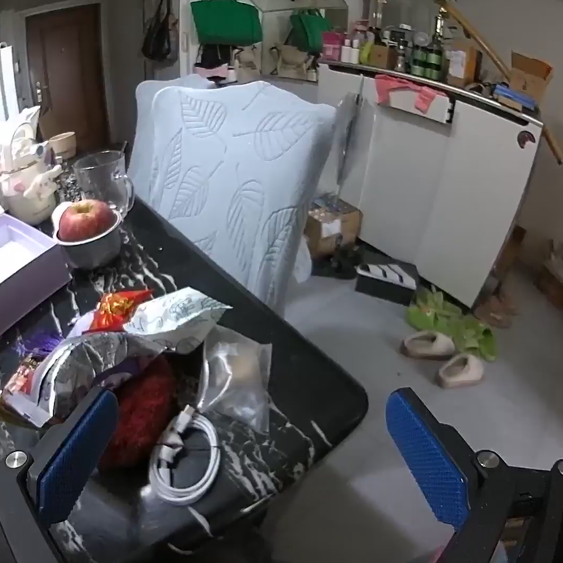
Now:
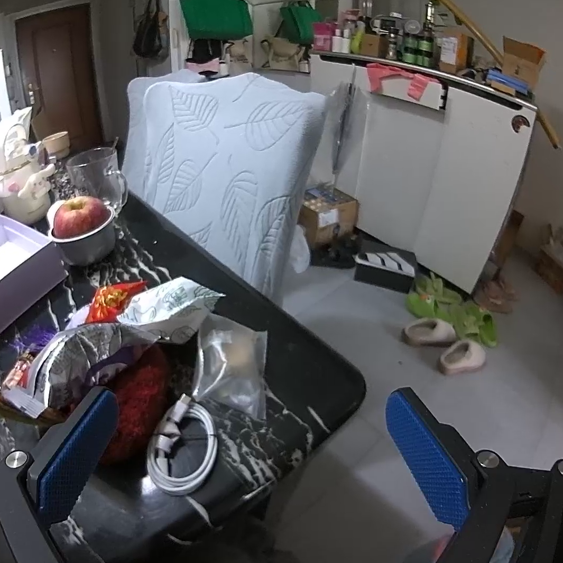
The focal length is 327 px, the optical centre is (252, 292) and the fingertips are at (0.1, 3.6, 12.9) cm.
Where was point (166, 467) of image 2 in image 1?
[168, 478]
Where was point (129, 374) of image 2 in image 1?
[134, 383]
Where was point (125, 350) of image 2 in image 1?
[130, 360]
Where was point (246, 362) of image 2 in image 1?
[250, 374]
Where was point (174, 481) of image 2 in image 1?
[176, 491]
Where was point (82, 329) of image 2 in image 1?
[88, 337]
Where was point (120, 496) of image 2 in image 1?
[122, 504]
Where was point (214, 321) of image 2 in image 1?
[220, 333]
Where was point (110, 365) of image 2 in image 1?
[116, 374]
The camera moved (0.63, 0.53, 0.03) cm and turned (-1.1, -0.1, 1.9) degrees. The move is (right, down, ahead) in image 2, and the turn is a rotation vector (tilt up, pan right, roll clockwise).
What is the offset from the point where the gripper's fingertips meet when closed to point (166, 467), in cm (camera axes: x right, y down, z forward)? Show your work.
Match in image 1: (168, 478)
Lens distortion: large, but it has little effect on this depth
With the camera's turn undone = (168, 478) rotated by (1.1, 0.1, -1.9) degrees = (176, 472)
Shift in x = 176 - 166 = 10 px
Pixels from centre = 176 - 252 = -76 px
Depth = (focal length * move right - pixels from centre * move ahead) / shift = (327 * 0.63 - (-76) * 0.03) / 10 = (206.01 - (-2.28)) / 10 = 208.29 / 10 = 20.8 cm
Right of the camera: about -6.3 cm
Down from the camera: about 12.8 cm
From the fingertips = (right, down, depth) - fingertips = (-6.3, 12.8, 20.8) - (0.1, 3.6, 12.9) = (-6.4, 9.2, 7.9) cm
Would the fingertips close on that exact spot? no
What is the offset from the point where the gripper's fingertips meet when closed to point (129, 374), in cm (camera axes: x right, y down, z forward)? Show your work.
Match in image 1: (134, 383)
Lens distortion: small
With the camera's turn undone = (134, 383) rotated by (1.1, 0.1, -1.9) degrees = (138, 380)
Shift in x = 138 - 129 = 9 px, too small to triangulate
Depth by eye: about 22.5 cm
Right of the camera: about -9.1 cm
Down from the camera: about 6.0 cm
From the fingertips = (right, down, depth) - fingertips = (-9.1, 6.0, 22.5) - (0.1, 3.6, 12.9) = (-9.2, 2.4, 9.6) cm
Would the fingertips close on that exact spot? no
